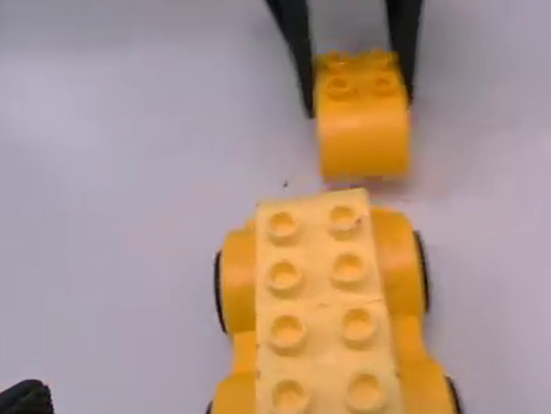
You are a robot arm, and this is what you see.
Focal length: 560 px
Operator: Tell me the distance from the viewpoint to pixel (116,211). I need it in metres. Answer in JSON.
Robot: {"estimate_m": 0.221}
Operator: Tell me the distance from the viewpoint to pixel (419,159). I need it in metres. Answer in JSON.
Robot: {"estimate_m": 0.216}
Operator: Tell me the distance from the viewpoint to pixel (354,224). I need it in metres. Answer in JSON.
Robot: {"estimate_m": 0.144}
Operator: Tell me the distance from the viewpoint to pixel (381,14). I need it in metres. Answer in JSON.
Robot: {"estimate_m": 0.292}
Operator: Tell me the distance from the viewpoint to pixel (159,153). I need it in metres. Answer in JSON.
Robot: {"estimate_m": 0.241}
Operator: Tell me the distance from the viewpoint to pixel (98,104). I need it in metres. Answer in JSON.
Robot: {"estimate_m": 0.272}
